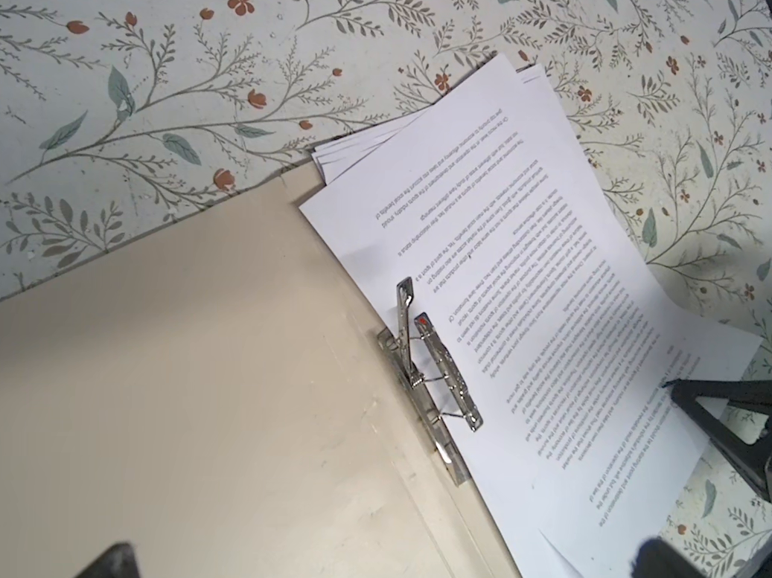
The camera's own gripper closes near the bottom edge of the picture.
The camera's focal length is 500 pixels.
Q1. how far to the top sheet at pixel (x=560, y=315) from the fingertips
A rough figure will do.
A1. About 12 in.

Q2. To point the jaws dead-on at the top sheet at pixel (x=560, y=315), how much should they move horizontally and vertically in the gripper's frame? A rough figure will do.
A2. Right by 5 in, down by 4 in.

